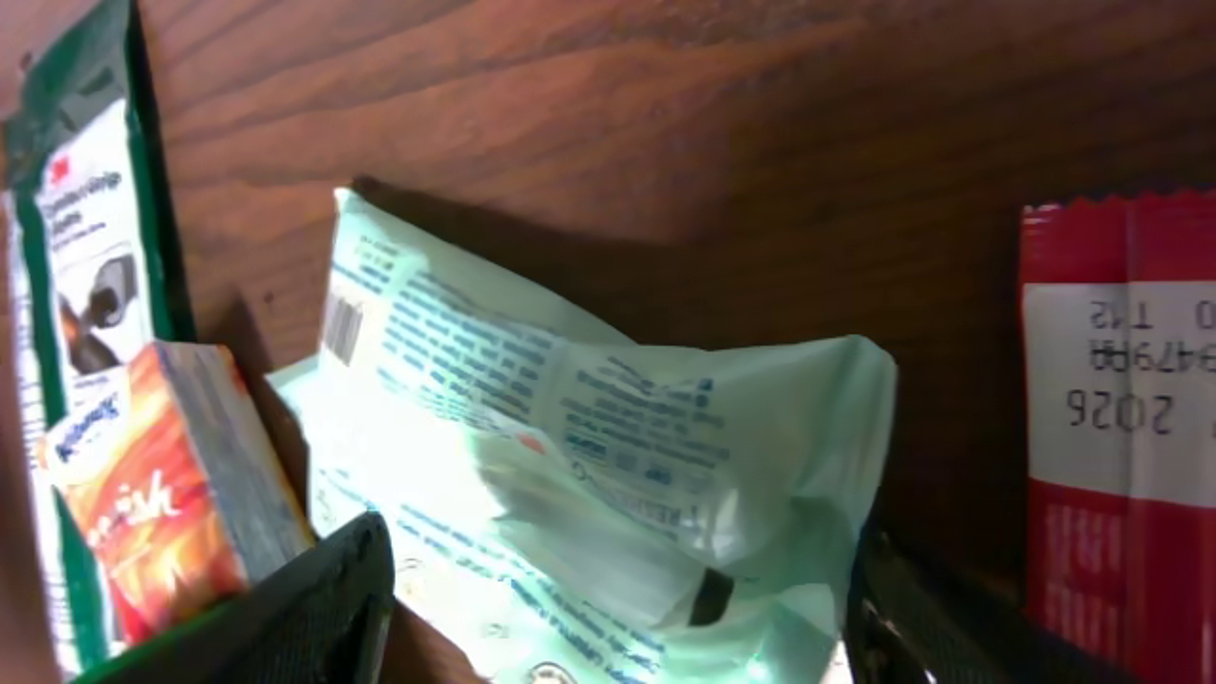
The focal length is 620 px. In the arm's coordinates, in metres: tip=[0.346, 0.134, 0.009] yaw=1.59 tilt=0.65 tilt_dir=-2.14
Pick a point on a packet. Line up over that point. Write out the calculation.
Packet: at (572, 437)
Where the gripper would land: (623, 549)
Error right in the picture ≈ -0.010 m
Error up in the picture ≈ 0.017 m
Picture right, in the arm's axes = (cos(yaw), sin(yaw)) = (cos(1.59), sin(1.59)) = (-0.019, 1.000)
Picture up, in the arm's axes = (-sin(yaw), cos(yaw)) = (-1.000, -0.019)
Move = error right * picture right + error up * picture up = -0.010 * (-0.019, 1.000) + 0.017 * (-1.000, -0.019) = (-0.017, -0.010) m
Goal = tip + move = (0.346, 0.134) + (-0.017, -0.010) = (0.329, 0.124) m
Distance to move = sqrt((-0.017)^2 + (-0.010)^2) = 0.01972 m
Lined up to begin with (within 0.02 m)? 0.01972 < 0.02, so yes
